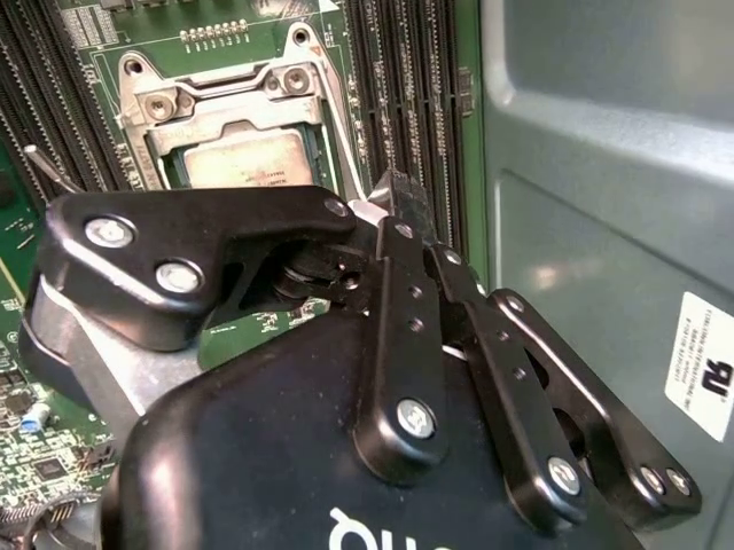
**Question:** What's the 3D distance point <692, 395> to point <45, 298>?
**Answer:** 13.5cm.

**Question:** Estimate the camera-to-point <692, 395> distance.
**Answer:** 10.5cm.

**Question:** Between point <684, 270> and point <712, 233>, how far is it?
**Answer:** 1.2cm.

